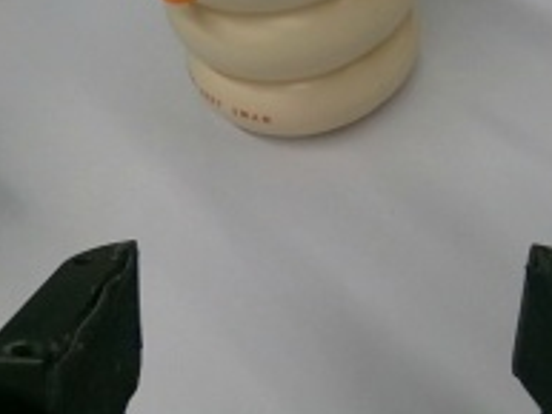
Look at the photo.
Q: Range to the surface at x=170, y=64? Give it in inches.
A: It's roughly 12.4 inches from the lens.
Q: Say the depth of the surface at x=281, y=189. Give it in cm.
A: Maybe 25.8 centimeters.
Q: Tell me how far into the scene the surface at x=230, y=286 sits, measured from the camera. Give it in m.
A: It's roughly 0.238 meters from the lens.
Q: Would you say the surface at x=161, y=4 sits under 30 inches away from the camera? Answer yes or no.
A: Yes
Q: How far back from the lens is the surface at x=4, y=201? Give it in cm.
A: 28.7 centimeters or so.
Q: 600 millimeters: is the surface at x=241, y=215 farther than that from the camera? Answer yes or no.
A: No
